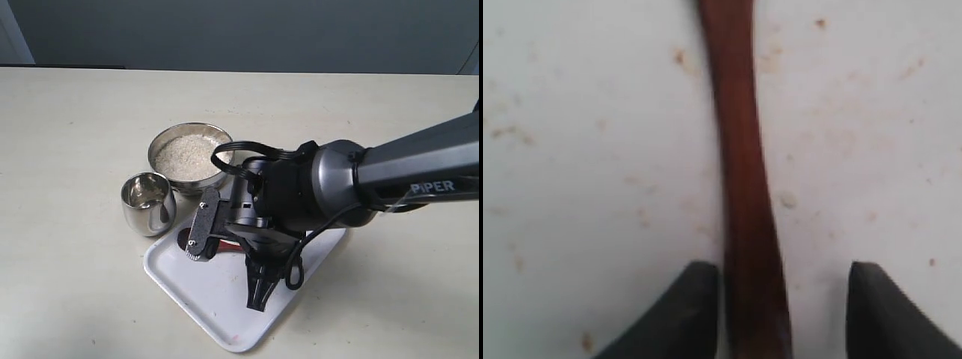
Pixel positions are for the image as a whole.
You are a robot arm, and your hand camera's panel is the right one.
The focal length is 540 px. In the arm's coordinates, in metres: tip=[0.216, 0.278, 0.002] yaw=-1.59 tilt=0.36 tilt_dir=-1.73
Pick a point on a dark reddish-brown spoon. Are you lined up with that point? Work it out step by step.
Dark reddish-brown spoon: at (740, 136)
Spot straight below the gripper: (778, 287)
Gap right in the image ≈ -0.007 m
Gap up in the image ≈ 0.037 m
Image right, in the arm's axes = (cos(yaw), sin(yaw)) = (cos(-1.59), sin(-1.59)) = (-0.019, -1.000)
Image up, in the arm's axes = (-sin(yaw), cos(yaw)) = (1.000, -0.019)
Move = gap right · image right + gap up · image up = -0.007 · (-0.019, -1.000) + 0.037 · (1.000, -0.019) = (0.037, 0.006) m
Target = tip + move = (0.216, 0.278) + (0.037, 0.006) = (0.253, 0.284) m
Length of the move = √(0.037² + 0.006²) = 0.037 m
Lined up (within 0.02 m)? 0.037 ≥ 0.02, so no
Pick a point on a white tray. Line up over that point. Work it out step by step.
White tray: at (932, 80)
Spot straight below the gripper: (778, 287)
Gap right in the image ≈ 0.043 m
Gap up in the image ≈ 0.043 m
Image right, in the arm's axes = (cos(yaw), sin(yaw)) = (cos(-1.59), sin(-1.59)) = (-0.019, -1.000)
Image up, in the arm's axes = (-sin(yaw), cos(yaw)) = (1.000, -0.019)
Move = gap right · image right + gap up · image up = 0.043 · (-0.019, -1.000) + 0.043 · (1.000, -0.019) = (0.042, -0.044) m
Target = tip + move = (0.216, 0.278) + (0.042, -0.044) = (0.258, 0.234) m
Length of the move = √(0.042² + (-0.044)²) = 0.061 m
Lined up before moving (within 0.02 m)? 0.061 ≥ 0.02, so no
